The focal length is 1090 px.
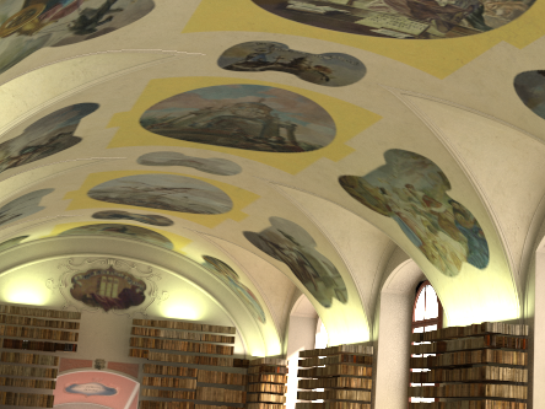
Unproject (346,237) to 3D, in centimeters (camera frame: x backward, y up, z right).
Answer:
(-2722, -83, 186)

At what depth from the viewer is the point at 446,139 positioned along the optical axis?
19172 mm

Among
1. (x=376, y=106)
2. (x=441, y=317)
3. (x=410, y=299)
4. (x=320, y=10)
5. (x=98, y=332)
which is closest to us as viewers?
(x=320, y=10)

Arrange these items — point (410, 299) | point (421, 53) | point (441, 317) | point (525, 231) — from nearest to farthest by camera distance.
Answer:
point (421, 53), point (525, 231), point (441, 317), point (410, 299)

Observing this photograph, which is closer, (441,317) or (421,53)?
(421,53)

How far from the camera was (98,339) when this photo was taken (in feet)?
117

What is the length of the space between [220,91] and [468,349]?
695 cm

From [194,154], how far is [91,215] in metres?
8.85

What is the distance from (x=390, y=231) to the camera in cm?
2419

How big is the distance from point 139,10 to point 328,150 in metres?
8.37

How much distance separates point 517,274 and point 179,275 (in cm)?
1782

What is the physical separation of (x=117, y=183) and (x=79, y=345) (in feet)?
31.2

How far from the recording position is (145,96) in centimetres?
1943

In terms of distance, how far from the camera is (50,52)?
47.7ft

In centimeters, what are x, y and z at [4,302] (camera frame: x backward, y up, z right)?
(-3505, -309, -846)

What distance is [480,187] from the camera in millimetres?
19912

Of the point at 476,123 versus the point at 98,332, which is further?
the point at 98,332

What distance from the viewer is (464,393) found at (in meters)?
20.6

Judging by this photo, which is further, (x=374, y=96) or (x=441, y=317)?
(x=441, y=317)

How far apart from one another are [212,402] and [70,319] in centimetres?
539

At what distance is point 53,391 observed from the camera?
119 ft

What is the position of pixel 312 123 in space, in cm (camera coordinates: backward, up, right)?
(-2087, 156, 77)

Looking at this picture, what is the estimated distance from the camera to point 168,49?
1674 centimetres
